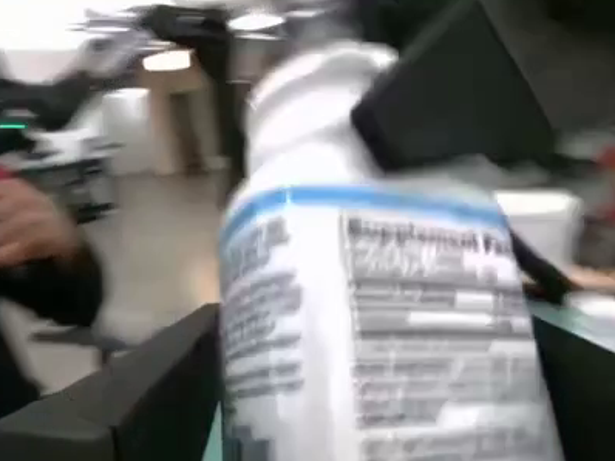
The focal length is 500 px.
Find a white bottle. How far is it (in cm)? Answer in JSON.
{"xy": [390, 418], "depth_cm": 6.9}
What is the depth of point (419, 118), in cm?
8.3
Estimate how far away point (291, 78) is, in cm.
10.0
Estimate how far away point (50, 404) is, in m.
0.063
